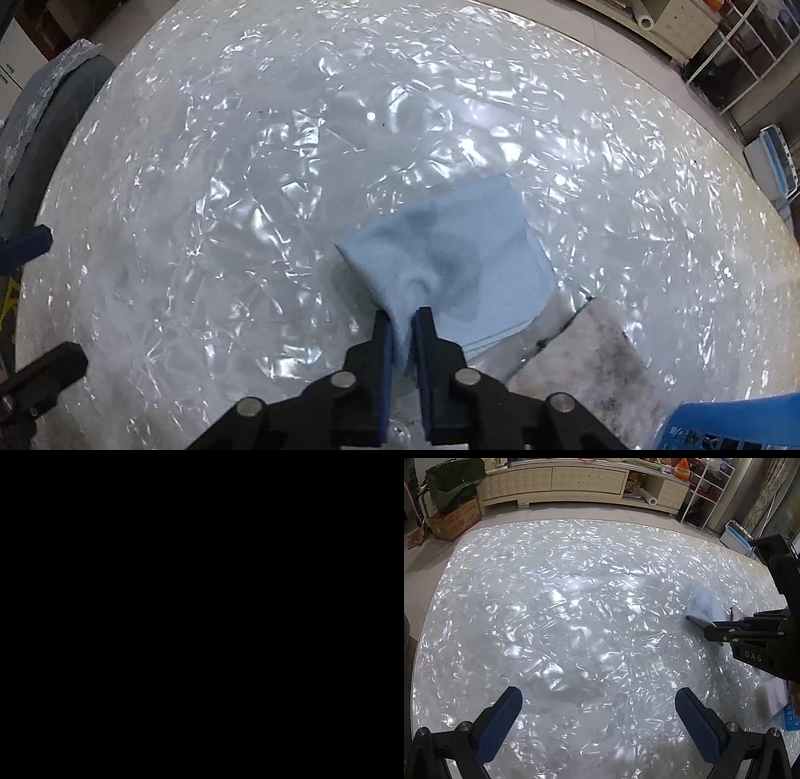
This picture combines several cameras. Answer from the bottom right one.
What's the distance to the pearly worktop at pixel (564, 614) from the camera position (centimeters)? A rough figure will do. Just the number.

19

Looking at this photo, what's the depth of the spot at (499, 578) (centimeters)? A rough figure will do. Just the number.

20

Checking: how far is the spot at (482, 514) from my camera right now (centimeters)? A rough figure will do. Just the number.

99

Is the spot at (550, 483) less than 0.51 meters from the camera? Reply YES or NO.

NO.

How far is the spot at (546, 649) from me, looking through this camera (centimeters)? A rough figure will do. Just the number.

17

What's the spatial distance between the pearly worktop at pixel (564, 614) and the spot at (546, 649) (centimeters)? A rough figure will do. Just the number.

4

